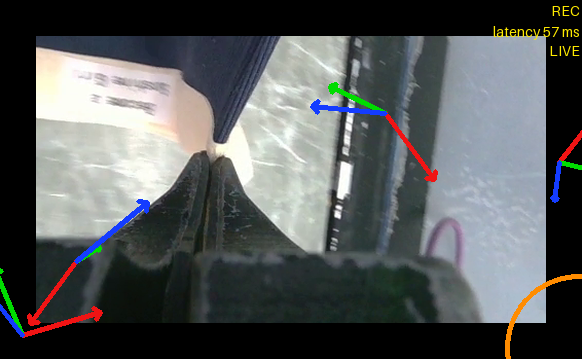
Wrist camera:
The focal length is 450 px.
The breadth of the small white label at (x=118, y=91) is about 3.1 centimeters.
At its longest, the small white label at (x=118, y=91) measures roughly 5.9 centimeters.
